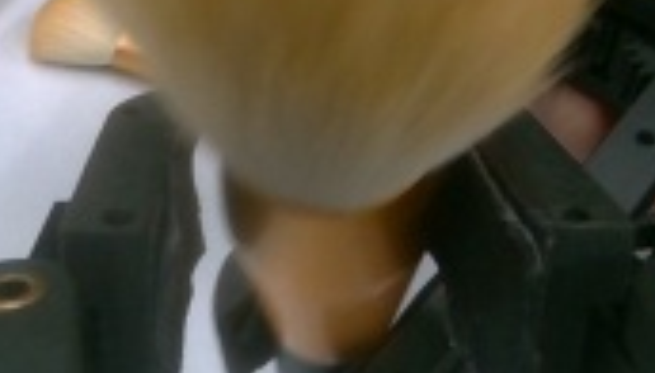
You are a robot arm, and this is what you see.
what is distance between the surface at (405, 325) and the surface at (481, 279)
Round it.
2 centimeters

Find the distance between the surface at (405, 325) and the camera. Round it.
10 centimeters

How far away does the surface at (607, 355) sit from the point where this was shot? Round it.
7 centimeters

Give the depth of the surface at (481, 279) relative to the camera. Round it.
9 centimeters

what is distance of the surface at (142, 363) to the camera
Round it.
8 centimeters

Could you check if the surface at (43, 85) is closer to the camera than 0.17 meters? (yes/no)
no

